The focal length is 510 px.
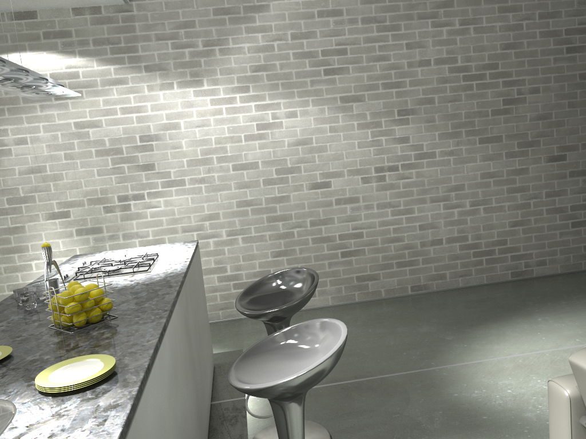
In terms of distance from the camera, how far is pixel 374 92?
15.8 feet

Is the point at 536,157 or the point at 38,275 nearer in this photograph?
the point at 38,275

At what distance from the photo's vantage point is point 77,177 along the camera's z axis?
181 inches

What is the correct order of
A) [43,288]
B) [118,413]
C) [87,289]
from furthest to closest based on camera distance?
[43,288]
[87,289]
[118,413]

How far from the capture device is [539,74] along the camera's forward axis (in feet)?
16.4

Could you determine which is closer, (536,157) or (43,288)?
(43,288)

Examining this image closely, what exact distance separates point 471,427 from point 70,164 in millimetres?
3853

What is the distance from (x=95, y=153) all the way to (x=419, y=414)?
3481mm

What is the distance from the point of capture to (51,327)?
199 centimetres

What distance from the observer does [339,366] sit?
3653 millimetres

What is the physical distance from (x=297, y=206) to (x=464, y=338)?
191cm

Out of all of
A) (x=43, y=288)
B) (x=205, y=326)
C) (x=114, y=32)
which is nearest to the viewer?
(x=43, y=288)

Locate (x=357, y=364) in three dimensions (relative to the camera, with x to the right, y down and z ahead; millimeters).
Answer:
(466, 1045, 3640)

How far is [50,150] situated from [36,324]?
292 cm

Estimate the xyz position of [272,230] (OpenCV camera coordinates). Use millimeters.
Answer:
(-195, 107, 4874)

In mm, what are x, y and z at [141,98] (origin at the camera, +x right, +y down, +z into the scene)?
(-1366, -1097, 4578)

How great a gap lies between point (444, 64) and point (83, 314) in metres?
4.14

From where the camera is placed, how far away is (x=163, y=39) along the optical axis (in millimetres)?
4542

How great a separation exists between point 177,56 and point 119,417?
3.92 meters

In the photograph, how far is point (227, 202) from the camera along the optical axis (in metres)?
4.79

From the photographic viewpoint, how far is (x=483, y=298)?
4779 millimetres

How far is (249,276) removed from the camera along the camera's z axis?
4.90 m

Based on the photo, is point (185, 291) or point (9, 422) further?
point (185, 291)
